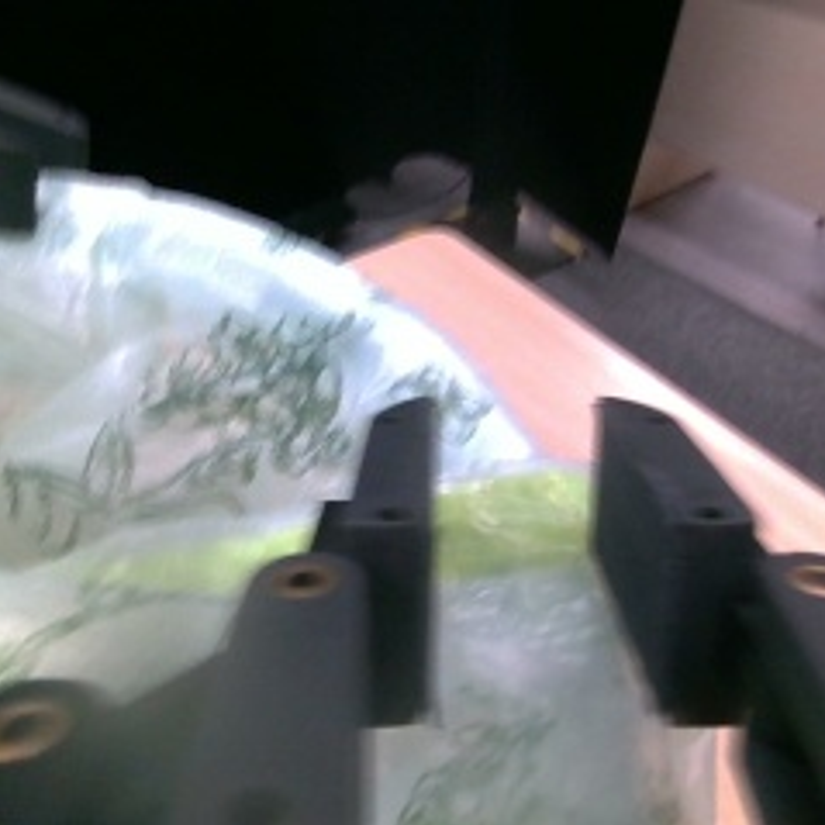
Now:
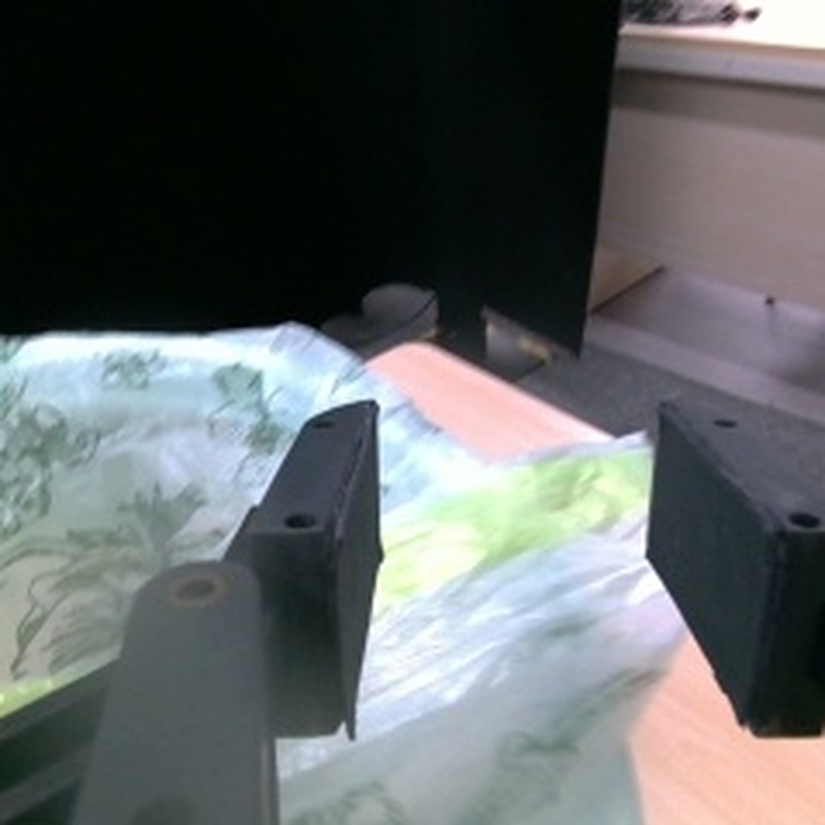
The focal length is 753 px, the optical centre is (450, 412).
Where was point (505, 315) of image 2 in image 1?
[541, 204]
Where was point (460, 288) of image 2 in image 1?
[497, 170]
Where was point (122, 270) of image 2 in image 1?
[141, 109]
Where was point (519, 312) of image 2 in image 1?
[556, 202]
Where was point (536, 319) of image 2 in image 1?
[572, 212]
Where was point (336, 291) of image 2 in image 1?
[367, 157]
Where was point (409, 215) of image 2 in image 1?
[452, 82]
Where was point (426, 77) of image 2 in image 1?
out of view
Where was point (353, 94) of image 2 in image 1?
out of view
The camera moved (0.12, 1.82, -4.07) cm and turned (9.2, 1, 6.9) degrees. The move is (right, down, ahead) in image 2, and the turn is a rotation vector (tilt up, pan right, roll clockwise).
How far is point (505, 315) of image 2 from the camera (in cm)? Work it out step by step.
Match in image 1: (541, 204)
Lens distortion: small
Corrected for the turn = (541, 204) rotated by (-9.2, -1, -6.9) degrees = (507, 321)
Shift in y = 321 − 315 = 6 px, too small to triangulate
Estimated depth ≈ 176.5 cm
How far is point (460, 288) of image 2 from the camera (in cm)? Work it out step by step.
Match in image 1: (497, 170)
Lens distortion: small
Corrected for the turn = (497, 170) rotated by (-9.2, -1, -6.9) degrees = (461, 295)
Shift in y = 295 − 288 = 7 px, too small to triangulate
Estimated depth ≈ 180.1 cm
